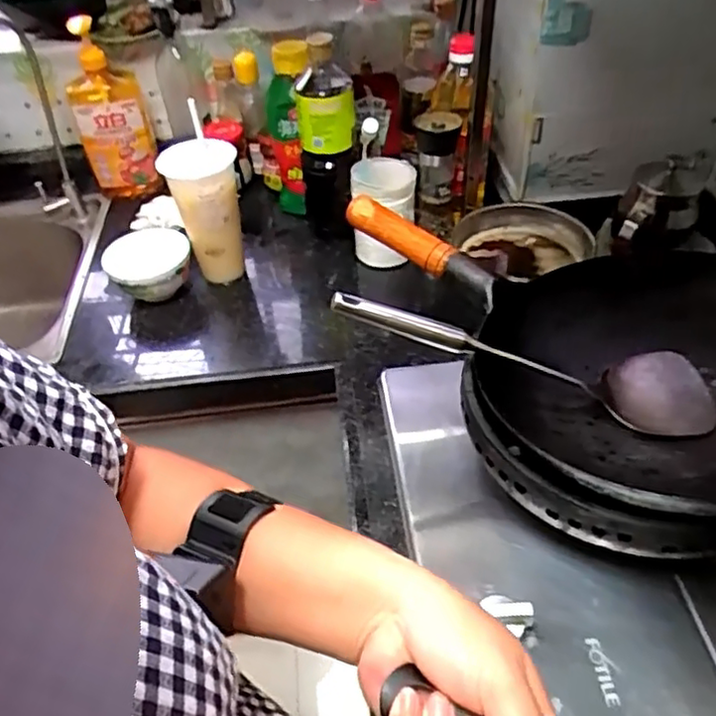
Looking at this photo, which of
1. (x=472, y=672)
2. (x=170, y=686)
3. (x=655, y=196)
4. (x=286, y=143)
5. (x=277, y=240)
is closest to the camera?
(x=170, y=686)

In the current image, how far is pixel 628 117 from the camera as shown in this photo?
920mm

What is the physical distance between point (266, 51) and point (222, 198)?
1.209 ft

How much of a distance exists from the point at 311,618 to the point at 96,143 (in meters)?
0.920

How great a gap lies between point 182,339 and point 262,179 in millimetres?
360

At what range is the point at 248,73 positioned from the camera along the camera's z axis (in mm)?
1013

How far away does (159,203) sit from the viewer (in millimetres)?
992

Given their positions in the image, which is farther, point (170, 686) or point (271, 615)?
point (271, 615)

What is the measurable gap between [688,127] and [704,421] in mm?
511

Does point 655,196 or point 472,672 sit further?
point 655,196

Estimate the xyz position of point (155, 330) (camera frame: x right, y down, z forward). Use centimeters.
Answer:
(-26.8, -3.6, 87.1)

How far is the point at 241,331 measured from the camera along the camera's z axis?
0.850 meters

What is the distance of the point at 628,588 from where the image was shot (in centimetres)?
55.9

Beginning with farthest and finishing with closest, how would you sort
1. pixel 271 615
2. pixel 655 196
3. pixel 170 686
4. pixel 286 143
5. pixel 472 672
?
pixel 286 143 → pixel 655 196 → pixel 271 615 → pixel 472 672 → pixel 170 686

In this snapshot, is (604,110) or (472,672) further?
(604,110)

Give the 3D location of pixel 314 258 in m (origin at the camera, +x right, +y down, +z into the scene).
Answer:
(-0.063, -0.145, 0.961)

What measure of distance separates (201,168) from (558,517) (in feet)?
1.848

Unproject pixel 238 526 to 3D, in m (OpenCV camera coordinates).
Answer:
(-0.065, 0.092, 0.360)

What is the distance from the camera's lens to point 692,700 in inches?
19.16

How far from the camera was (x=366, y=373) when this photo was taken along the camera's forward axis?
2.535 feet

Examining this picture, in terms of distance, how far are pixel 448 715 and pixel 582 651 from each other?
0.281m

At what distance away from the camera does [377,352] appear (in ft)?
2.616

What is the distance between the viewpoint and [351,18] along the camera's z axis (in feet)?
3.225
